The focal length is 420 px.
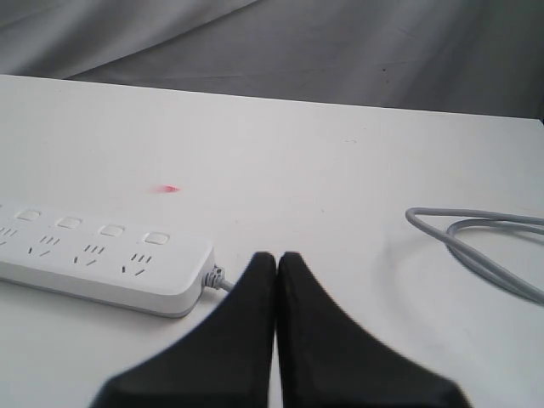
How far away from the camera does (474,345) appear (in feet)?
1.008

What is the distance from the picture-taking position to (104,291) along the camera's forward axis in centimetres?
31.5

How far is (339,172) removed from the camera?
0.498m

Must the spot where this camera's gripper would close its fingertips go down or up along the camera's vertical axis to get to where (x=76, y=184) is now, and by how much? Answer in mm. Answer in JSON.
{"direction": "up", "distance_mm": 35}

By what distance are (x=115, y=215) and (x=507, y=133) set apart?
526 millimetres

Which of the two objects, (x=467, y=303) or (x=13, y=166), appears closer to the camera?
(x=467, y=303)

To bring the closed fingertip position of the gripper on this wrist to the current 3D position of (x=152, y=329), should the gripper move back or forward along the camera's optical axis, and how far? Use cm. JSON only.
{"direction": "forward", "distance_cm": 19.2}

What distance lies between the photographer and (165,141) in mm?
556

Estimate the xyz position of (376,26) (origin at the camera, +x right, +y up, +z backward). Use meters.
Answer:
(0.279, 0.423, -1.118)

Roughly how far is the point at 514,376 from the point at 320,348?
0.289 meters

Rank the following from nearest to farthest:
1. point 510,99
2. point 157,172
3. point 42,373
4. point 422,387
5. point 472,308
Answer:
point 422,387
point 42,373
point 472,308
point 157,172
point 510,99

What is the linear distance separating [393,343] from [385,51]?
0.995 metres

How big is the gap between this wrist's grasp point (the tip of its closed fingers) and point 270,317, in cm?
3.4

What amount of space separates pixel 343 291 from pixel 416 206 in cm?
15.2

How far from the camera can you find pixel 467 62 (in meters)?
1.127

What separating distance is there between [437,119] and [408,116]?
41 millimetres

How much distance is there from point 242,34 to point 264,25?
68mm

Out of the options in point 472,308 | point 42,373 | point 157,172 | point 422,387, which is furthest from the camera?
point 157,172

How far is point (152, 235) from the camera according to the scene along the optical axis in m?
0.352

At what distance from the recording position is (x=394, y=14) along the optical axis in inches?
43.07

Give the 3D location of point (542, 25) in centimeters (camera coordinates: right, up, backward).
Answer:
(67.4, 40.0, -104.6)

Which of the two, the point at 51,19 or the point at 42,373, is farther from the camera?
the point at 51,19

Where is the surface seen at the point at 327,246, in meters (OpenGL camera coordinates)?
(0.053, -0.057, -0.390)

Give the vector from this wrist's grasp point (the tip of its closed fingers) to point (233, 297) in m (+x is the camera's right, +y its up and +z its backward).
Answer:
(-0.010, 0.010, 0.031)

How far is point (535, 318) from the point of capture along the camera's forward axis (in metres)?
0.330

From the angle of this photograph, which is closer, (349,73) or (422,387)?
(422,387)

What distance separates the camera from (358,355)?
0.066 metres
